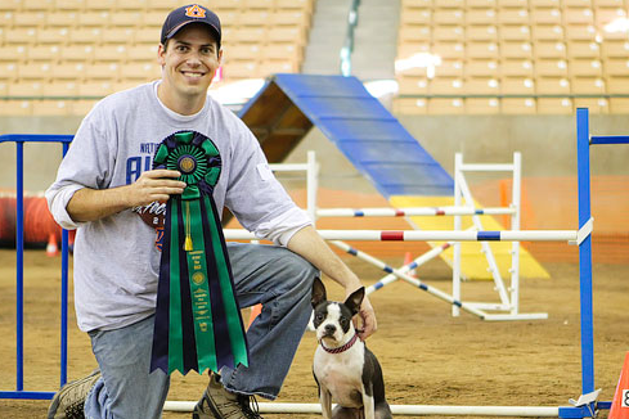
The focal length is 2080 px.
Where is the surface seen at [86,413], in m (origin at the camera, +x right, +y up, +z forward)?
(-0.85, -0.76, 7.72)

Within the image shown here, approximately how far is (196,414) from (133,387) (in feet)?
2.18

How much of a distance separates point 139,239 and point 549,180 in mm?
23427

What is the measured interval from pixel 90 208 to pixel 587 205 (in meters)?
2.53

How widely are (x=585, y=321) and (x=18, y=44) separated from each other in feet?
93.4

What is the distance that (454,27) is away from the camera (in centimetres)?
3401

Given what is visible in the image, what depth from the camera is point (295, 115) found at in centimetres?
2235

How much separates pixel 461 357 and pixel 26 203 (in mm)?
19722

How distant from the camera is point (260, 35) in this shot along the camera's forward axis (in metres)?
34.5

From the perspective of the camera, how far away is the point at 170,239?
7.11m

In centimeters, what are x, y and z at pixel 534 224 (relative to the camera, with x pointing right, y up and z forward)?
(313, -21, 2964)

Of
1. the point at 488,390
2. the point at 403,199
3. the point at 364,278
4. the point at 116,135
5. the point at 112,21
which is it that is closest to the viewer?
the point at 116,135

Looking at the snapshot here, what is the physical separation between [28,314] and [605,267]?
40.6 feet

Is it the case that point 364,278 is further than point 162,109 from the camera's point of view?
Yes

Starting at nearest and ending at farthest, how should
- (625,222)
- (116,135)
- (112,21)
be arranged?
1. (116,135)
2. (625,222)
3. (112,21)

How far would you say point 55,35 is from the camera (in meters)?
36.0

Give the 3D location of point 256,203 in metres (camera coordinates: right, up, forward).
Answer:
(-0.21, 0.02, 7.71)

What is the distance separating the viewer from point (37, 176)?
3346cm

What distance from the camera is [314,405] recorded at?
340 inches

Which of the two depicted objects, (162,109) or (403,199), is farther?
(403,199)

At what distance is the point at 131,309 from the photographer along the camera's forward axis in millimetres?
7348

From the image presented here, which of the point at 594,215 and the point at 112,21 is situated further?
the point at 112,21

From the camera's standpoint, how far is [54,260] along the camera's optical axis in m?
29.4
